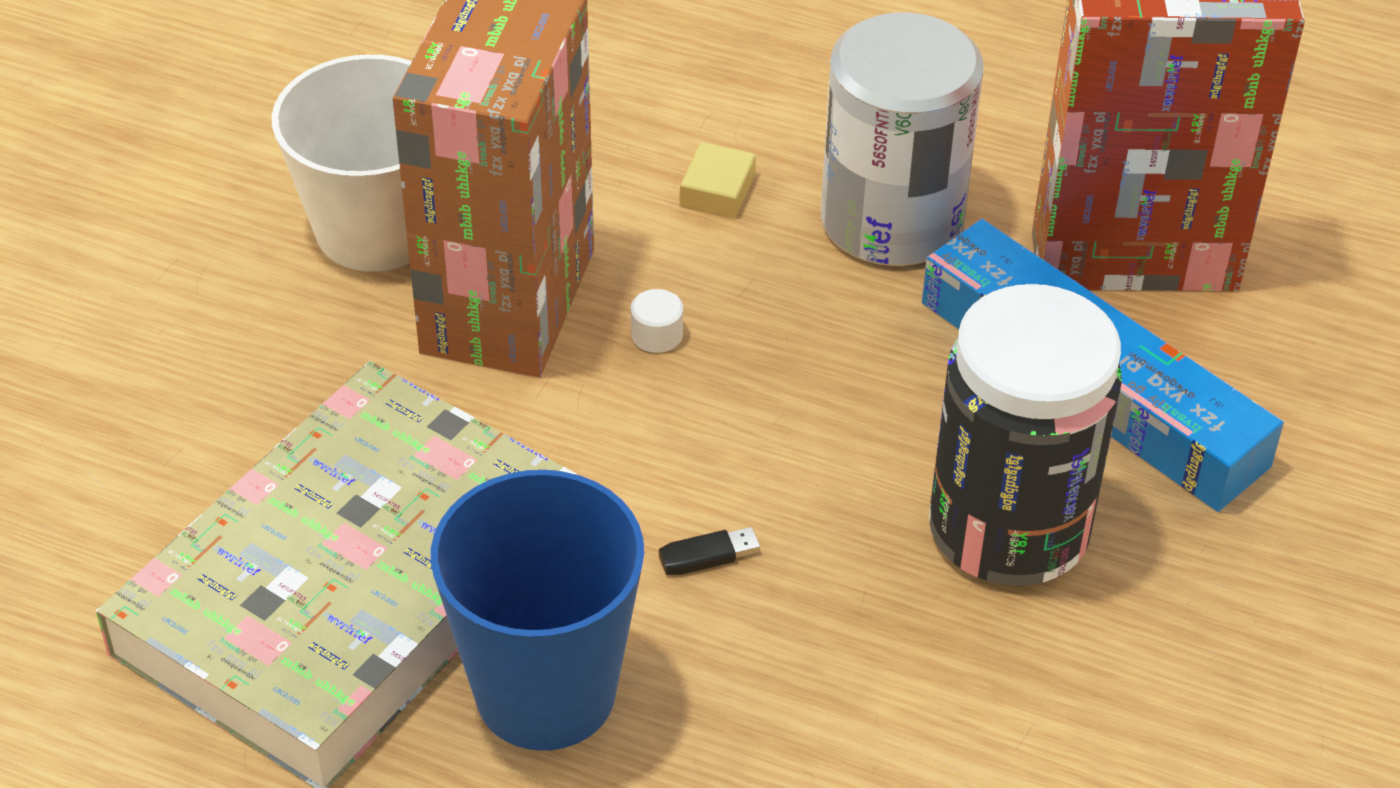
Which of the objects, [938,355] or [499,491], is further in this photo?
[938,355]

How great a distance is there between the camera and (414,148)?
110.4 cm

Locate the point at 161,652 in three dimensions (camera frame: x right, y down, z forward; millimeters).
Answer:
(-227, 109, 1043)

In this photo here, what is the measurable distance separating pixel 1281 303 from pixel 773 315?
25.5 centimetres

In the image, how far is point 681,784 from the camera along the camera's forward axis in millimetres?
1039

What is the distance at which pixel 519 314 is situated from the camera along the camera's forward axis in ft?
3.825

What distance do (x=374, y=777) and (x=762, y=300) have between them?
33.0cm

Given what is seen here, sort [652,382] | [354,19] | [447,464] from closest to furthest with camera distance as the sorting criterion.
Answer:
[447,464] < [652,382] < [354,19]

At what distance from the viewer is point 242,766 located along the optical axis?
104.3cm

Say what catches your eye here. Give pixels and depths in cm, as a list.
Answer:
- box (497, 178): 110.4 cm

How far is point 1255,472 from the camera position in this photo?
3.770 ft

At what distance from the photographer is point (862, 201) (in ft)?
4.003

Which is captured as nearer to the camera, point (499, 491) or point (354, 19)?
point (499, 491)

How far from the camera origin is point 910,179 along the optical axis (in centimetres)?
120.2

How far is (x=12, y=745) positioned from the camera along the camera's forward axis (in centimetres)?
104.9

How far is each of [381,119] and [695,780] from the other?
0.405 m

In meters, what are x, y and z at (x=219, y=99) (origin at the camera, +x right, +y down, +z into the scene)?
(-0.259, -0.159, 1.332)

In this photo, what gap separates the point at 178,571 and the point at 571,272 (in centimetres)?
25.7
